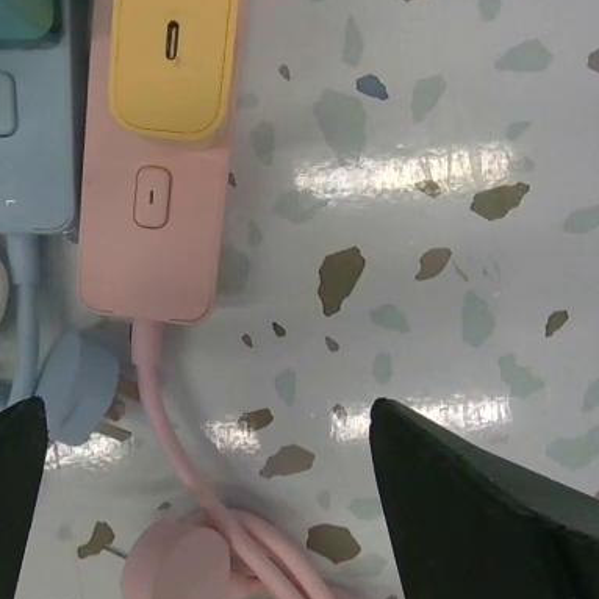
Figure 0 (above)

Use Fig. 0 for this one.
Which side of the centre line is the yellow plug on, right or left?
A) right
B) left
B
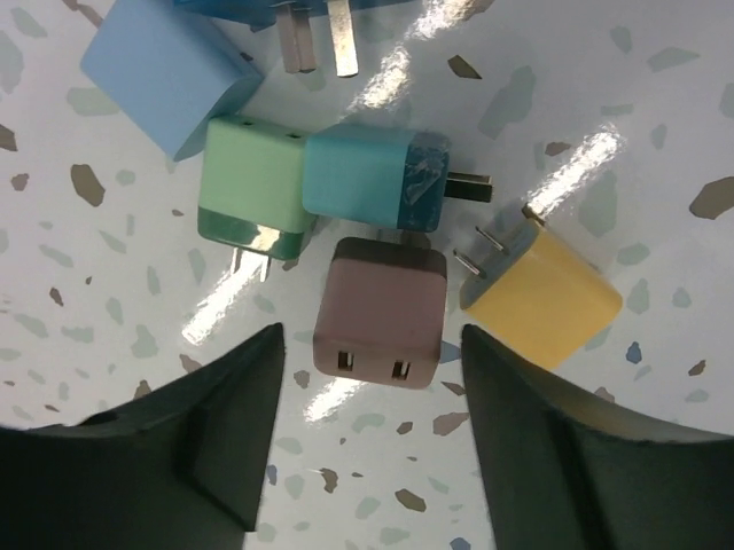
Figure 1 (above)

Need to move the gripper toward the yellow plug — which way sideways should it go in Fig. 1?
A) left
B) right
B
